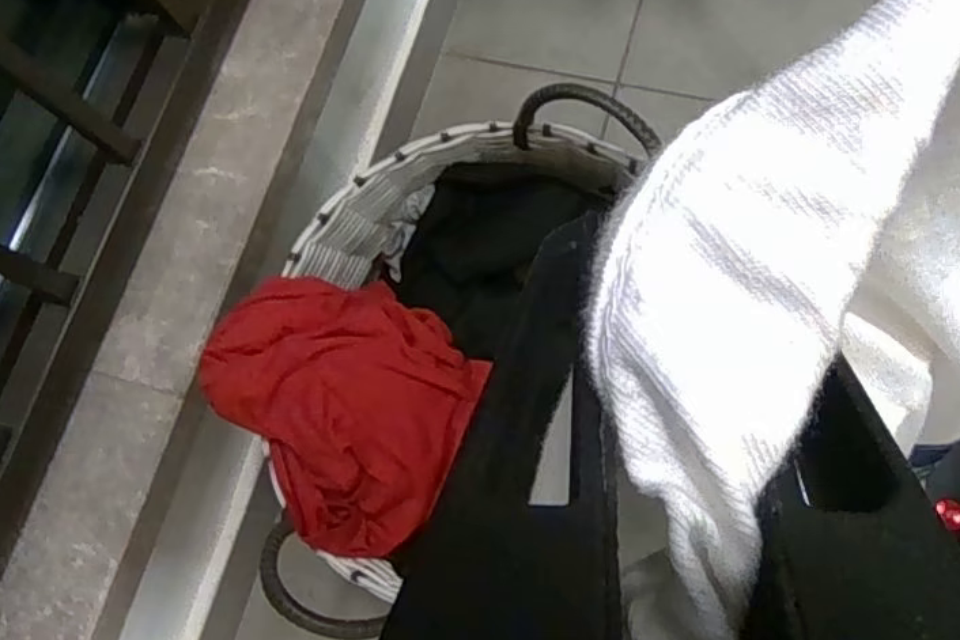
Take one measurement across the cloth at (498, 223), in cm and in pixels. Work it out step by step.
True size: about 14.1 cm
Opposite edges: (435, 312), (537, 170)
Size in pixels = sqrt((537 - 435)^2 + (312 - 170)^2) = 175 px
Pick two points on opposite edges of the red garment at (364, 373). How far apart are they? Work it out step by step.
True size: about 15.9 cm
Opposite edges: (276, 473), (420, 310)
Size in pixels = sqrt((420 - 276)^2 + (473 - 310)^2) = 217 px
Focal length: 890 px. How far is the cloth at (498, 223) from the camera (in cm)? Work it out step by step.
Depth = focal length * true size / size in pixels = 890 * 14.1 / 175 = 71.7 cm
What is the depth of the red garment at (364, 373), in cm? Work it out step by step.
Depth = focal length * true size / size in pixels = 890 * 15.9 / 217 = 65.2 cm
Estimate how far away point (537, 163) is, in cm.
72.1
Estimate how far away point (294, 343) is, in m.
0.664
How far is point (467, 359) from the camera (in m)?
0.683
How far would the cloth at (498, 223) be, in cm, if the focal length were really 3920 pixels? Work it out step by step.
Depth = focal length * true size / size in pixels = 3920 * 14.1 / 175 = 315.8 cm
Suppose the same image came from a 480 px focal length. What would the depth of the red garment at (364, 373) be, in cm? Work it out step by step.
Depth = focal length * true size / size in pixels = 480 * 15.9 / 217 = 35.2 cm
